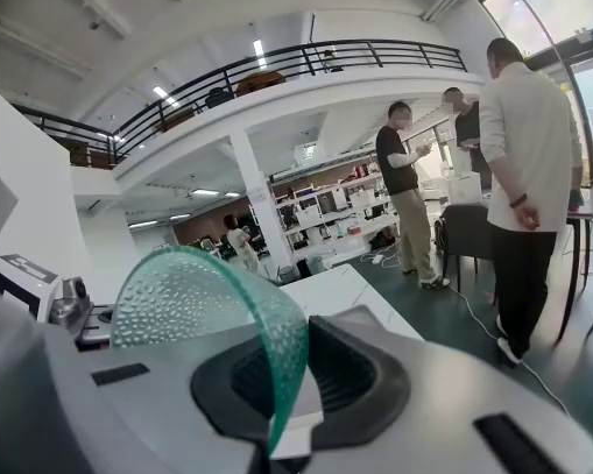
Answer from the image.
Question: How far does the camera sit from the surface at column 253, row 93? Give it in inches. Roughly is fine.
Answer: 80 in

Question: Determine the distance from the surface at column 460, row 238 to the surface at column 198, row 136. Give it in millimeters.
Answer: 3262 mm

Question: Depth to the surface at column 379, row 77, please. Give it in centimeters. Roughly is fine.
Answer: 196 cm

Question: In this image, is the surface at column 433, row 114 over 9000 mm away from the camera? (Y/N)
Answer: N

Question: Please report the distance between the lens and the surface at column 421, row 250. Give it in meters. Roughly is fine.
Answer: 1.43 m

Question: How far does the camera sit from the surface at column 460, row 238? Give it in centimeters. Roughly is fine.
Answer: 93 cm

